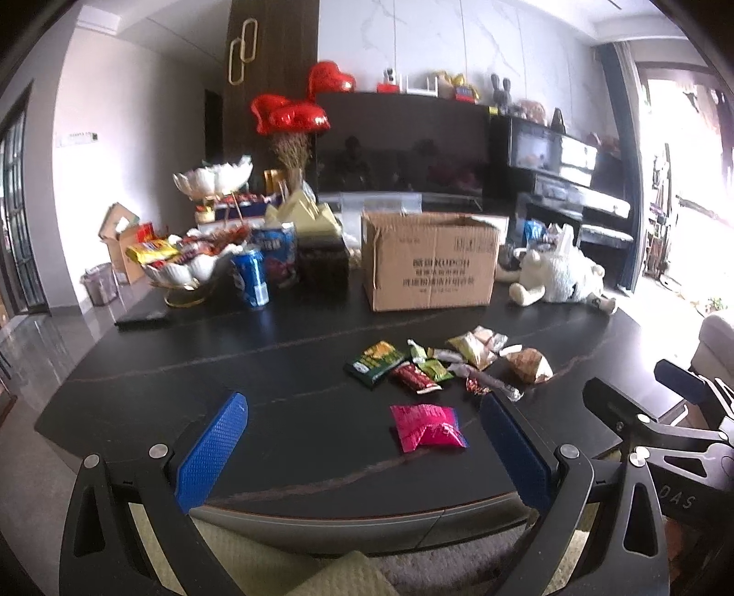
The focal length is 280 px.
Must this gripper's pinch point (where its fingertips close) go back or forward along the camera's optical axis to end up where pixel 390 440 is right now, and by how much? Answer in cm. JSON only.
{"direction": "forward", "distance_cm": 14.2}

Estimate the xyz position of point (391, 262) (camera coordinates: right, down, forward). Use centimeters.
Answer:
(4.4, -8.1, 45.0)

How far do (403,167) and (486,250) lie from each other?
4.846 feet

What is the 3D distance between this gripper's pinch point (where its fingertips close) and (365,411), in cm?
19.5

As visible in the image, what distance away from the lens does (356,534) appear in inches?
7.94

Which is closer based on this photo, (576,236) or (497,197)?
(576,236)

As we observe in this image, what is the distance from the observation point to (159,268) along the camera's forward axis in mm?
432

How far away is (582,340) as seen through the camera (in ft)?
1.347

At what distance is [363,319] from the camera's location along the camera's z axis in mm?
481

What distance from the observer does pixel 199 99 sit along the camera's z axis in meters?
2.433

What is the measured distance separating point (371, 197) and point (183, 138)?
10.748 ft

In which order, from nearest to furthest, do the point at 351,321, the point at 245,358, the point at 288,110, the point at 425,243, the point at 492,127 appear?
the point at 245,358, the point at 425,243, the point at 351,321, the point at 288,110, the point at 492,127

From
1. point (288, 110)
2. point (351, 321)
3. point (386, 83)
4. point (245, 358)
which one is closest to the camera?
point (245, 358)

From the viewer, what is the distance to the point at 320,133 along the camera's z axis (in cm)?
150.9

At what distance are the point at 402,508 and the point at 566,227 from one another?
2.189 ft

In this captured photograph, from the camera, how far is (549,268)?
0.510m

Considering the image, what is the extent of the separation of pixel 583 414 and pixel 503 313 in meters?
0.262

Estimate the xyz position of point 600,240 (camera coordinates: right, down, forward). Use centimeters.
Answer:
(167.0, -50.3, 142.3)

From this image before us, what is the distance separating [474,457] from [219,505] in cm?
25.8

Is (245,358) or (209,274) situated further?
(209,274)

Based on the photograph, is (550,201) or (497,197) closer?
(550,201)

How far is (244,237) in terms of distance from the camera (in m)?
0.528

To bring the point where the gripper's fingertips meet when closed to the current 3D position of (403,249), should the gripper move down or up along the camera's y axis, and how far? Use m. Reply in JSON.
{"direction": "up", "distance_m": 0.135}

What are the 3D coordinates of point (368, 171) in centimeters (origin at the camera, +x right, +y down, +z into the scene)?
(2.8, -91.5, 167.3)

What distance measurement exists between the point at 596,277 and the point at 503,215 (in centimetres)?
126.0

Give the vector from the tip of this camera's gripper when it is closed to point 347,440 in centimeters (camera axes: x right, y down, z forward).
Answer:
(-1.7, 10.0, 14.3)

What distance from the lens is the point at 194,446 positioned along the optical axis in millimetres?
69
